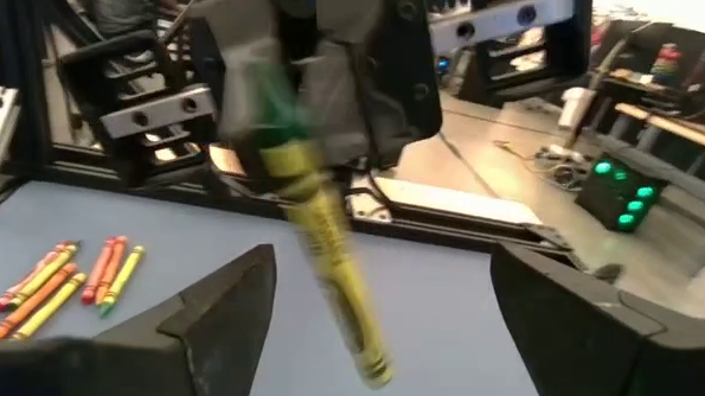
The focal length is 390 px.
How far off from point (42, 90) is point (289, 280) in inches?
13.38

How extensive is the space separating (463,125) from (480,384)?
15.084 ft

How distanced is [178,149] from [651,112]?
3890 millimetres

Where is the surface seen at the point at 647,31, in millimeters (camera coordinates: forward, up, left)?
(3344, 1433, -2541)

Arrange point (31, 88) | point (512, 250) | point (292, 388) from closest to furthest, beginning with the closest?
1. point (512, 250)
2. point (292, 388)
3. point (31, 88)

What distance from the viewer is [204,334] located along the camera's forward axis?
65 millimetres

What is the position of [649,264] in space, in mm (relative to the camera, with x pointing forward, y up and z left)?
(2590, -447, -1985)

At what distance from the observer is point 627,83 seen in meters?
3.40

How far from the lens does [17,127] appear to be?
1.348 feet

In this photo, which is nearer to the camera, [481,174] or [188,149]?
[188,149]

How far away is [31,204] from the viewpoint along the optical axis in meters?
0.41

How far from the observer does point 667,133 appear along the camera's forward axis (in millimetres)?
3092

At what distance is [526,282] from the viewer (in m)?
0.09

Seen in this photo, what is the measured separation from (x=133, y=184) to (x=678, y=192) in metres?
3.77

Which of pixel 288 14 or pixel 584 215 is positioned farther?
pixel 584 215

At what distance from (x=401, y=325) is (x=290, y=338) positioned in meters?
0.11

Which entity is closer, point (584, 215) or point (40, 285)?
point (40, 285)

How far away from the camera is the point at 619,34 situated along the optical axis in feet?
11.32

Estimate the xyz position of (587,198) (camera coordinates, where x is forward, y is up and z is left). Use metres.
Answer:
(3.198, -0.005, -1.935)

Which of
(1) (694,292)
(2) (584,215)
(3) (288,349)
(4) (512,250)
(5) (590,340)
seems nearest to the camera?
(5) (590,340)

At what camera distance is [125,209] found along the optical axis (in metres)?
0.44

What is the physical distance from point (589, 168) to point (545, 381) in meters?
4.07

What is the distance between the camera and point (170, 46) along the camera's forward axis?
0.466 feet
